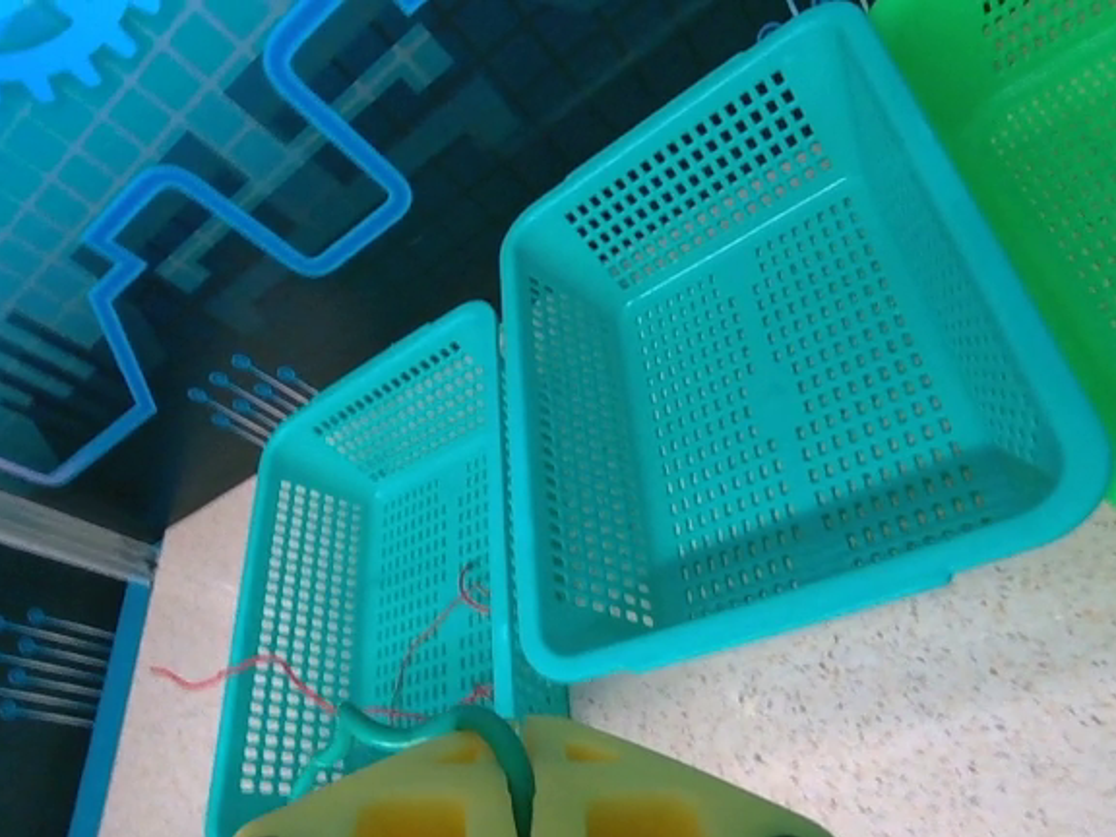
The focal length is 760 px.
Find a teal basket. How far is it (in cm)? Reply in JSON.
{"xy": [797, 405], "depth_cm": 45.9}
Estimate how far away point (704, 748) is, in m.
0.416
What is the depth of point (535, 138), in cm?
54.6
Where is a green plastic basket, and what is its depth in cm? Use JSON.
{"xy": [1022, 82], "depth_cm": 45.3}
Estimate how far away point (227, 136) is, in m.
0.535
